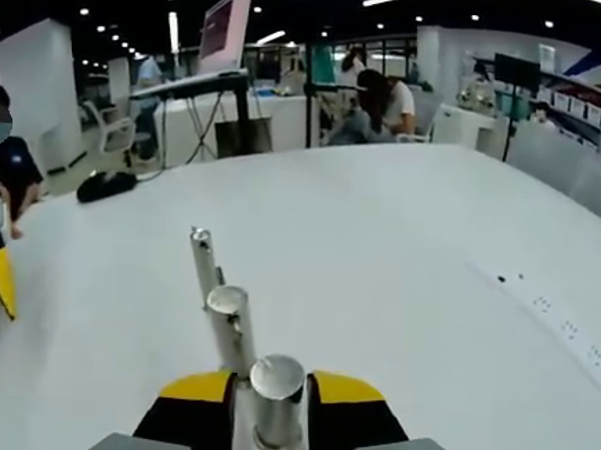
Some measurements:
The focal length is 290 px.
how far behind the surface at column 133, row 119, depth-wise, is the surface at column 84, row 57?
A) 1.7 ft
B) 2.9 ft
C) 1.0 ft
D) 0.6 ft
B) 2.9 ft

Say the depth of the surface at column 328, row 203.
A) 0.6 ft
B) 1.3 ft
B) 1.3 ft

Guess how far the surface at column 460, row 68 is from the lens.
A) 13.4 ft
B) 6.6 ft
A) 13.4 ft

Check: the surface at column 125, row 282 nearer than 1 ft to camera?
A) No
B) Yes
B) Yes

